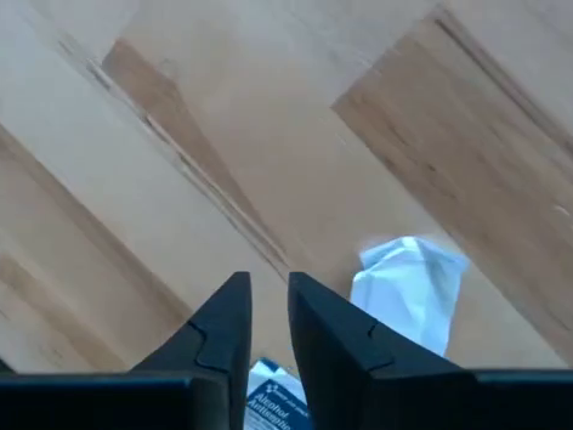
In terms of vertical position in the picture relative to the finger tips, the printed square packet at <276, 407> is further down.
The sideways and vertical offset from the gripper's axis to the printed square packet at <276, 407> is 0.006 metres to the right and 0.078 metres down.
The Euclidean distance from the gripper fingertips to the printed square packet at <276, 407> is 0.085 metres.
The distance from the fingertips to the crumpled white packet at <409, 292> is 0.061 metres.
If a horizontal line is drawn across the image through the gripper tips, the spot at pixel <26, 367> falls below it.
